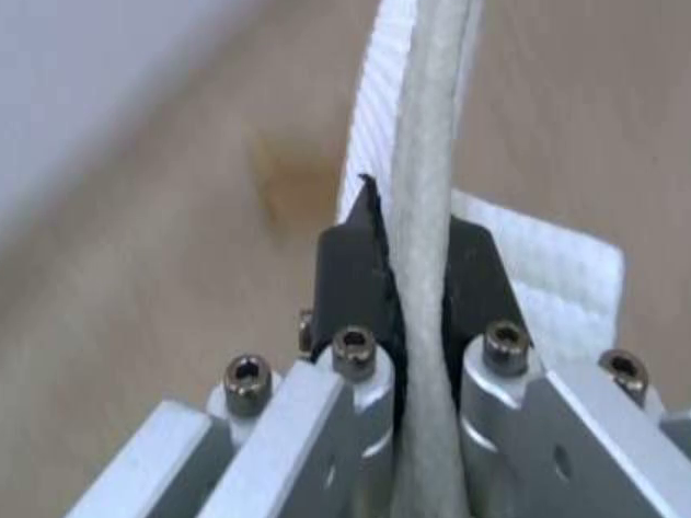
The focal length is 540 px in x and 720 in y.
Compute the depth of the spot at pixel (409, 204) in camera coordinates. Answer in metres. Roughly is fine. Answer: About 0.11 m
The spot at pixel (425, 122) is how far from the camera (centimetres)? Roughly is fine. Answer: About 11 cm
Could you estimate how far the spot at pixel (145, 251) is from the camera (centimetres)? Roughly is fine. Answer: About 78 cm
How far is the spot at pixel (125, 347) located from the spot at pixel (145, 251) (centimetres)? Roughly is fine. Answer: About 15 cm
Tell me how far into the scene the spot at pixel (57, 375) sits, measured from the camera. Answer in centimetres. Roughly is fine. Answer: About 65 cm
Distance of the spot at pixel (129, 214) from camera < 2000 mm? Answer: Yep
